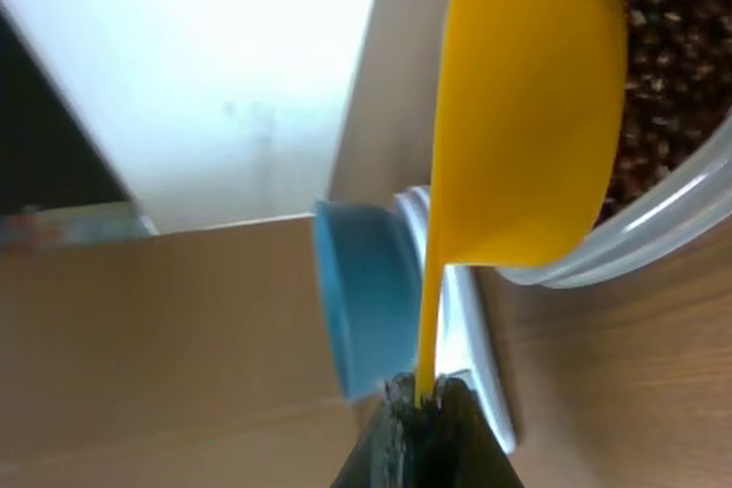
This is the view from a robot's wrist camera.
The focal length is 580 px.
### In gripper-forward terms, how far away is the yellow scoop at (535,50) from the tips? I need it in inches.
1 inch.

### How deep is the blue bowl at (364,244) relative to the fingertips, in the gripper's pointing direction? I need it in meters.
0.30 meters.

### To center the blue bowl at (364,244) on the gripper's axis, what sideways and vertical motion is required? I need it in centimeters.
You'd move 6 centimeters left and 14 centimeters down.

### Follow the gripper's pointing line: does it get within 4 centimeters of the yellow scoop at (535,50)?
Nope.

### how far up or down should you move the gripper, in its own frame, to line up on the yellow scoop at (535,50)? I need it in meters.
The gripper should go 0.05 meters up.

